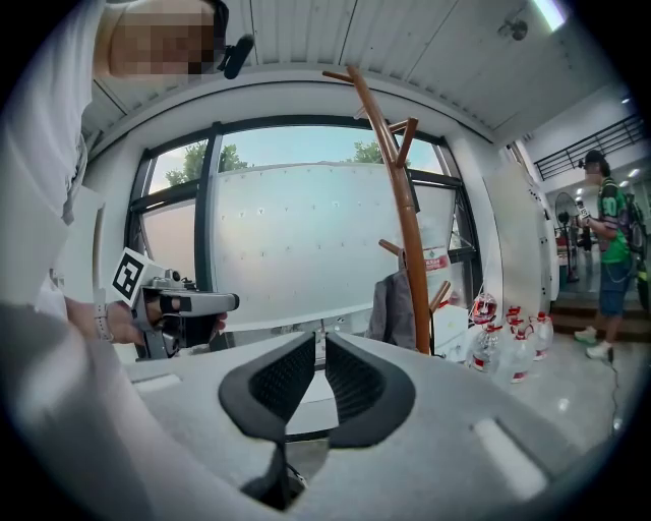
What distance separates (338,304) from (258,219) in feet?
2.909

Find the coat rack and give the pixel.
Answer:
(405, 224)

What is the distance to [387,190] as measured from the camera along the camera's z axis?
1.268m

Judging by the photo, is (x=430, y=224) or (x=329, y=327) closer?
(x=430, y=224)

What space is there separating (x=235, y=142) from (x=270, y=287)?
4.670ft

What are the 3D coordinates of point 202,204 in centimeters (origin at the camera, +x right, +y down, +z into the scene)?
(-94.9, -41.9, 97.9)

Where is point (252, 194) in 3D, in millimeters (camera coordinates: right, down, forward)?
(-572, -501, 1109)

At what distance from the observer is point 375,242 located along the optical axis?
1.208 metres

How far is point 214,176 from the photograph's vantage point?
107.1 cm

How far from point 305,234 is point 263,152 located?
0.898 metres

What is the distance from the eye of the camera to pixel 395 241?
1.235 meters

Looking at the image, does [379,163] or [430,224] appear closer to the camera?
[430,224]

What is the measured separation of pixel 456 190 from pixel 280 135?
2.051 m

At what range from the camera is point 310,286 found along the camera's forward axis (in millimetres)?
1112

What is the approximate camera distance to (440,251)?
595 mm

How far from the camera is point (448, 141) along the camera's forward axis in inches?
55.40

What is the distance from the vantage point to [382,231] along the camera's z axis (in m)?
1.226
